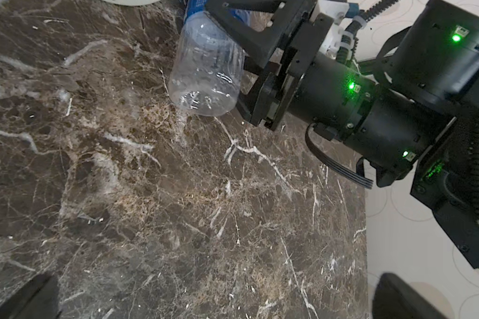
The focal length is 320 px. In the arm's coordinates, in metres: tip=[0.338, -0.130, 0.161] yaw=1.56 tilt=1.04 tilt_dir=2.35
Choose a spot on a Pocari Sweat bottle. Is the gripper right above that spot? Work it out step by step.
Pocari Sweat bottle: pixel (206, 72)
Going straight down, the gripper lands at: (14, 239)
Offset right in the picture ≈ 0.106 m
Offset up in the picture ≈ 0.110 m
Picture right, in the arm's axes = (cos(yaw), sin(yaw)) = (cos(1.56), sin(1.56)) = (0.011, 1.000)
Picture up, in the arm's axes = (-sin(yaw), cos(yaw)) = (-1.000, 0.011)
Move = offset right × picture right + offset up × picture up = 0.106 × (0.011, 1.000) + 0.110 × (-1.000, 0.011) = (-0.109, 0.107) m
Goal = tip + move = (0.338, -0.130) + (-0.109, 0.107) = (0.229, -0.023) m
Distance to move = √((-0.109)² + 0.107²) = 0.153 m
Lined up (within 0.02 m)? 0.153 ≥ 0.02, so no
